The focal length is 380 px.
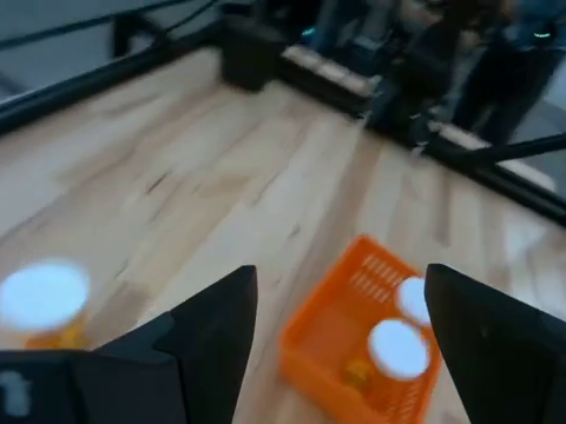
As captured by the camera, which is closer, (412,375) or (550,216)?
(412,375)

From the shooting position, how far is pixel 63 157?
15.73 inches

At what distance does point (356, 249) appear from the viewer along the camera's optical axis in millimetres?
363

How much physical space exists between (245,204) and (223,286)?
1.131 feet

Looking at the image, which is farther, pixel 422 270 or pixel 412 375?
pixel 422 270

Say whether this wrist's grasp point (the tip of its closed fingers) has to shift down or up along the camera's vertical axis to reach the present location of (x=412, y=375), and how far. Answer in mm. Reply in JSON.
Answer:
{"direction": "down", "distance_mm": 94}

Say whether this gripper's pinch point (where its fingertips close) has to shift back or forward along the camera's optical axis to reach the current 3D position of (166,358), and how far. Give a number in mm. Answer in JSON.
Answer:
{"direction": "back", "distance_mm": 49}

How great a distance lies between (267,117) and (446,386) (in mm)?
425

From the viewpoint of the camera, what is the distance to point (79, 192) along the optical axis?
375 millimetres

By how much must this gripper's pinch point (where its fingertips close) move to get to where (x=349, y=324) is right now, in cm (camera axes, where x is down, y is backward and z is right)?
(8.7, -24.9, 4.5)

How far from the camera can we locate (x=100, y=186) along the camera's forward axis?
38.8 centimetres

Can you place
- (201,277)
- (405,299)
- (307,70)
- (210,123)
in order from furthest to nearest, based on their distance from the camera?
1. (307,70)
2. (210,123)
3. (201,277)
4. (405,299)

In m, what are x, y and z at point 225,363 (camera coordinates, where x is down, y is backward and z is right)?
(0.031, -0.080, -0.012)

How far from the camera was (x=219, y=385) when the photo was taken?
7.7 cm

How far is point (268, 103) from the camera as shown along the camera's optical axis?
0.612m

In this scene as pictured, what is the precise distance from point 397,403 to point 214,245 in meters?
0.214

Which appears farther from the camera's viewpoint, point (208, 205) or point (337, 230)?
point (337, 230)

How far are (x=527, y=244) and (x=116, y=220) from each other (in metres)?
0.564

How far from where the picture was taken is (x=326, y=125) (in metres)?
0.619

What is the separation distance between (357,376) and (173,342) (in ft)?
0.947

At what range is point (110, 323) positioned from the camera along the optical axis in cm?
29.6

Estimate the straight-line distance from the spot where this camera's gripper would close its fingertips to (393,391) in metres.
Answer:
0.255

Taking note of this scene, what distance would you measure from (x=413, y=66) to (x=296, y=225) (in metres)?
0.321

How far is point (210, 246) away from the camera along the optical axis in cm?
37.6

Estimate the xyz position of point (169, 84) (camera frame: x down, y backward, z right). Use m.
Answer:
(-0.184, -0.561, -0.162)

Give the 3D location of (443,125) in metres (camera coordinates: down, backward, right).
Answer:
(-0.178, -0.762, 0.331)

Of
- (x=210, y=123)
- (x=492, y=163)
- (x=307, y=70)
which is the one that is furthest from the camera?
(x=307, y=70)
